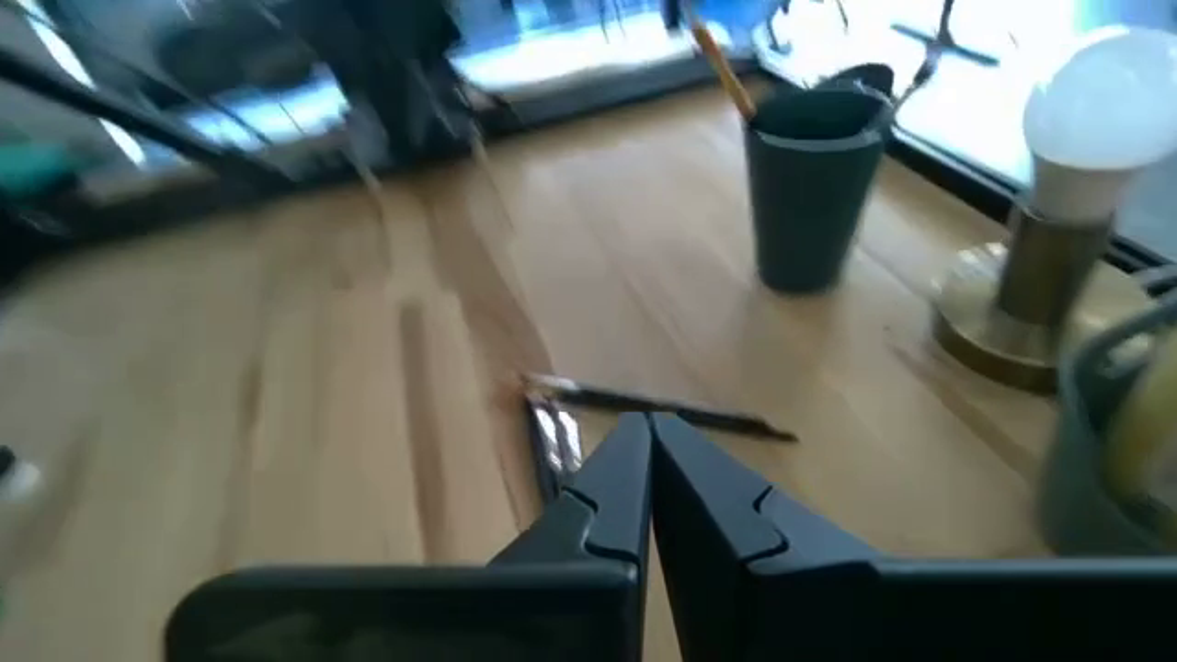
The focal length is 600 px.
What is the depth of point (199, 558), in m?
0.288
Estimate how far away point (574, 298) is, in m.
0.402
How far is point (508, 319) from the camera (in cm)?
39.4
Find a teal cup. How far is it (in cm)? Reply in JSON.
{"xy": [819, 129], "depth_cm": 35.4}
